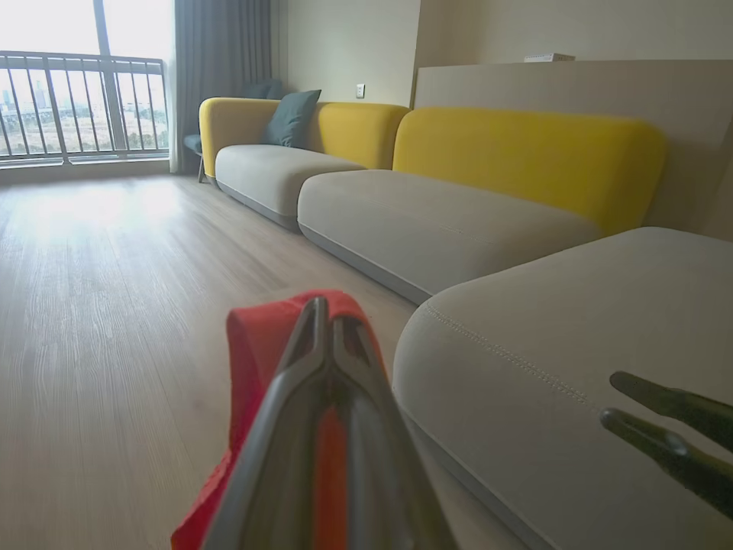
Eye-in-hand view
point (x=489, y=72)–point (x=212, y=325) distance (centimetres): 168.9
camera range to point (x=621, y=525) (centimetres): 45.0
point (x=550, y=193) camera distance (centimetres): 140.4
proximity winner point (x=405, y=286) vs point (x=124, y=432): point (x=124, y=432)
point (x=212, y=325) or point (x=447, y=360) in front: point (x=447, y=360)
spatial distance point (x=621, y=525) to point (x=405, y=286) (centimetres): 92.7
